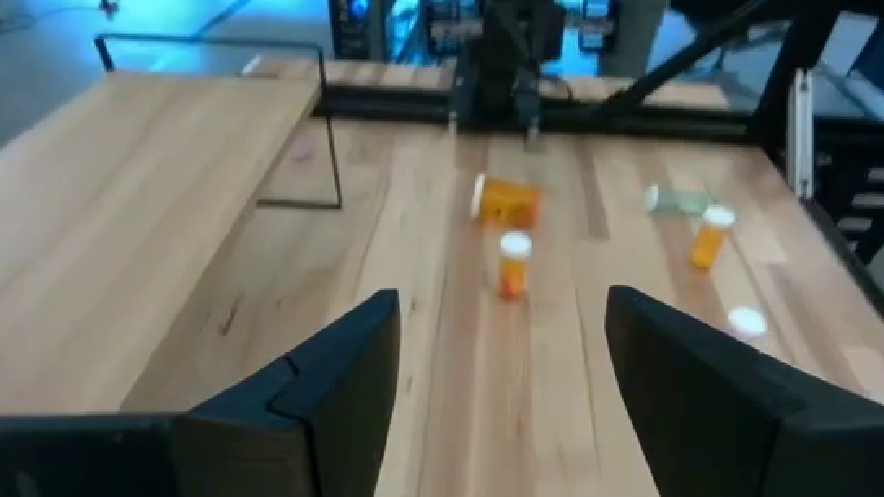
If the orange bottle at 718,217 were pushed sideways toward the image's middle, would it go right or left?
left
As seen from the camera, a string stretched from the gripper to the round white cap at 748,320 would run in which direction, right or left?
right
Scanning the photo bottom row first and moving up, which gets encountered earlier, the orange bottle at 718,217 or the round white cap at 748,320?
the round white cap
